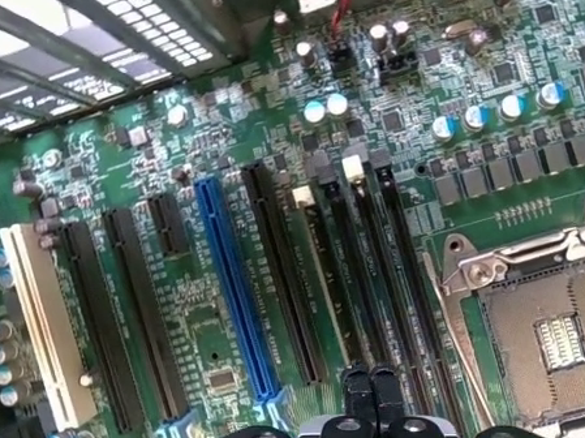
Compared with the surface at (x=3, y=317), is the motherboard @ (x=461, y=142) farther from the camera? True or false?

False.

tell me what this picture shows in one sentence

it's a close-up of a green computer motherboard with long slots, small components and a cpu socket, with dark gripper fingers at the bottom edge.

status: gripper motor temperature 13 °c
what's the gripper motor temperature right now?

the gripper motor is at 13 °c.

How far does the camera sit from the surface at (x=295, y=93)? (Unit: centimetres) Reply in plain English.

The surface at (x=295, y=93) appears at a camera distance of 20.9 centimetres.

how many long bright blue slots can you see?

there's one long bright blue slot.

Any idea how far the surface at (x=18, y=283) is from the motherboard @ (x=461, y=142)? (Unit: centimetres) Reply in plain English.

Straight-line distance, the surface at (x=18, y=283) to the motherboard @ (x=461, y=142): 18.6 centimetres.

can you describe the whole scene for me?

a green circuit board fills most of the view, with a row of long slots in black, blue and cream running across the middle and left. a metal-framed cpu socket sits at the right, and a metal grille with holes is at the top left. the dark tips of a gripper poke in at the bottom.

what's the real distance the surface at (x=295, y=93) to the surface at (x=455, y=413)
(Unit: centimetres) Reply in plain English.

The actual distance between the surface at (x=295, y=93) and the surface at (x=455, y=413) is close to 14.2 centimetres.

